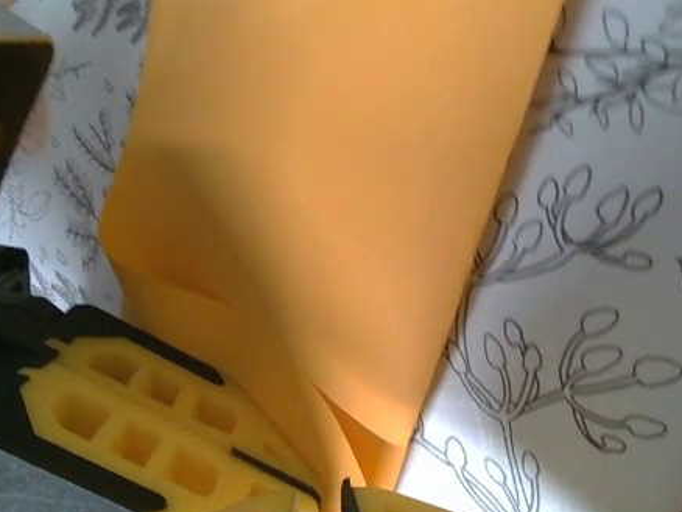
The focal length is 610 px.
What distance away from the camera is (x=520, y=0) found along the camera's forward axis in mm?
85

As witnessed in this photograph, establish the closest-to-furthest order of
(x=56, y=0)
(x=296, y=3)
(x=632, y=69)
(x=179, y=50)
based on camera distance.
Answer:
1. (x=632, y=69)
2. (x=296, y=3)
3. (x=179, y=50)
4. (x=56, y=0)

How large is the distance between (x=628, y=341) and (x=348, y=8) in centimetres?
6.7

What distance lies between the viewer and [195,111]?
0.422 ft

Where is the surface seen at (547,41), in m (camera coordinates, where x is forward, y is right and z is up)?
(0.085, 0.028, 0.029)

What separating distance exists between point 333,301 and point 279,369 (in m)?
0.026

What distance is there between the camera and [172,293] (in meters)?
0.148

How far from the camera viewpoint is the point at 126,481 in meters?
0.101

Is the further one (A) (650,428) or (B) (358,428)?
(B) (358,428)

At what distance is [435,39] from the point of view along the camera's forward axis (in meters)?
0.094

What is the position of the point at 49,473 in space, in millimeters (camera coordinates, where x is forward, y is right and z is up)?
(94, -47, -35)

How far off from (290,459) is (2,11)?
0.331 ft

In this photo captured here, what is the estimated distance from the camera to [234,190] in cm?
12.5

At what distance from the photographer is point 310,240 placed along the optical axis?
11.4cm

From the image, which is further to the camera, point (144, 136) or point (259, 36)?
point (144, 136)

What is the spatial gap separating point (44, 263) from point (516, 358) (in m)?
0.169

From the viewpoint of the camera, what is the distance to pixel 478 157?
0.306ft

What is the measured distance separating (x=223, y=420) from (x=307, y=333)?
3.2 centimetres

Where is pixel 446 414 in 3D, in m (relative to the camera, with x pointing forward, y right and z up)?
(0.106, 0.018, -0.028)

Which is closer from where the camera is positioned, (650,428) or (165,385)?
(650,428)

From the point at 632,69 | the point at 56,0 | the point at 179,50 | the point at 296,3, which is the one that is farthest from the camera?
the point at 56,0

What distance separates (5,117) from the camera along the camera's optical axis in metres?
0.108
